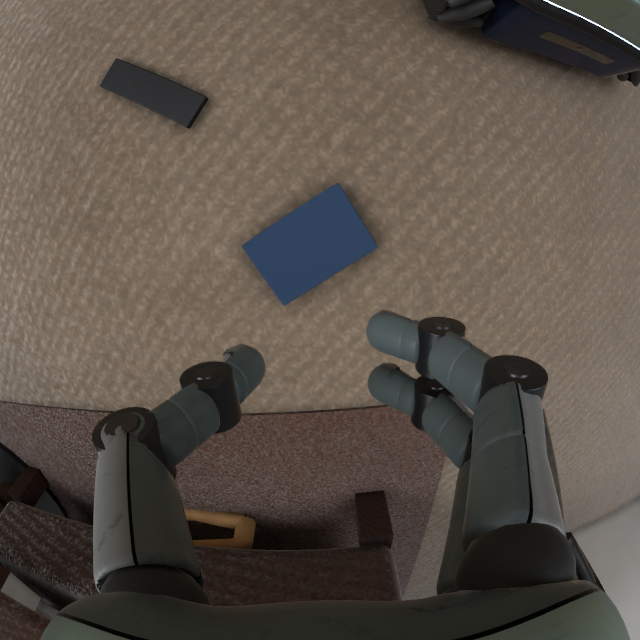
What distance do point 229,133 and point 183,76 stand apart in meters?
0.118

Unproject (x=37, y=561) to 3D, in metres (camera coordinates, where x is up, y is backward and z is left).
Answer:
(-0.500, -0.367, 0.584)

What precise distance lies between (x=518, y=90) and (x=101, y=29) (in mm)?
656

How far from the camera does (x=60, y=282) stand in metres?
0.441

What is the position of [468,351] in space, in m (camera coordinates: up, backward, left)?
(-0.009, -0.085, -0.041)

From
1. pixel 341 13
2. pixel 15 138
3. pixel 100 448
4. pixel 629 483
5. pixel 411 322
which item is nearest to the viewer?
pixel 100 448

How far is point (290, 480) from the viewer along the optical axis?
1.926 ft

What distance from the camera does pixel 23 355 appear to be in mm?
490

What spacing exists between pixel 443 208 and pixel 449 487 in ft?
1.890

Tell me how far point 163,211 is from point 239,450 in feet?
1.385

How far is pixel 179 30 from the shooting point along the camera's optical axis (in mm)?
312

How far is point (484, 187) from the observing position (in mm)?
408

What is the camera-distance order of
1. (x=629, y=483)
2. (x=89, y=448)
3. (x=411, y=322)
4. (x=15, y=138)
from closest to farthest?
(x=411, y=322) → (x=15, y=138) → (x=89, y=448) → (x=629, y=483)

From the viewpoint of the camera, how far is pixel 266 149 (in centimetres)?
38.9

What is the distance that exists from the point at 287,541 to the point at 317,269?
65.5 cm

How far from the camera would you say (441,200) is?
1.366 feet

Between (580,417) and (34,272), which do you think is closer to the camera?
(34,272)

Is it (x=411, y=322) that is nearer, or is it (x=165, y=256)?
(x=411, y=322)

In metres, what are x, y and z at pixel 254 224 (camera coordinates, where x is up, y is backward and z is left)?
(0.128, -0.425, 0.088)

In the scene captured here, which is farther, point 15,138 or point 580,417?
point 580,417

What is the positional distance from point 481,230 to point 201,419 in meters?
0.464

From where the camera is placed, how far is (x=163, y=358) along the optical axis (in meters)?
0.495

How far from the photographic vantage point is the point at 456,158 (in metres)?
0.394
